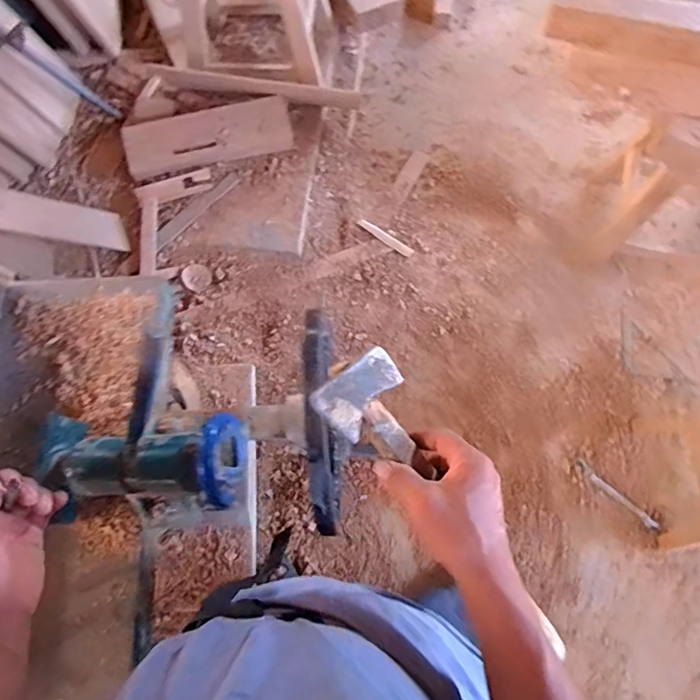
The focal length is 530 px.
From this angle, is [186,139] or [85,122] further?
[85,122]

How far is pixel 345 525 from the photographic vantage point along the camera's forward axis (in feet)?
4.609

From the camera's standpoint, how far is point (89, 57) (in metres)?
2.018

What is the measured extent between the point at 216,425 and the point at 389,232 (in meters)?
1.251

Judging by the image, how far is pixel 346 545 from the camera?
1.392 m

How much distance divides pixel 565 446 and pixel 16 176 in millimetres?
1912

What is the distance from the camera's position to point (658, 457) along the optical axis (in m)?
1.440

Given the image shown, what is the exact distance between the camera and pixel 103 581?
612 mm

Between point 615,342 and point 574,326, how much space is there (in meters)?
0.123

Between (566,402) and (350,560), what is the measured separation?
73.8 centimetres

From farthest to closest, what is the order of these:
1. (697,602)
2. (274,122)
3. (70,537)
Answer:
(274,122)
(697,602)
(70,537)

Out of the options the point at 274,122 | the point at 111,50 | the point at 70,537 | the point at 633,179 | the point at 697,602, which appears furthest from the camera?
the point at 111,50

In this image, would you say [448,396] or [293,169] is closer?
[448,396]

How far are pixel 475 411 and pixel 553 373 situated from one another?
9.92 inches

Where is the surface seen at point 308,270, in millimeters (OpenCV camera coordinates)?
(-127, -245, 1624)

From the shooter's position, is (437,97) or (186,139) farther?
(437,97)

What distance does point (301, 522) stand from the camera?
137.7 cm

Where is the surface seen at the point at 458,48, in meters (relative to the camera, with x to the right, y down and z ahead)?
(0.396, -1.099, 1.923)

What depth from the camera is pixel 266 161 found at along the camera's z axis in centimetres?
168.5

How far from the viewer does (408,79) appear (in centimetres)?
188.7

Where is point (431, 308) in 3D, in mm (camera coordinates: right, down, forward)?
(246, -127, 1596)

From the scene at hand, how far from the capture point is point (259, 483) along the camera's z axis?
4.681 feet

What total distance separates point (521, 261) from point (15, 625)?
1528 millimetres
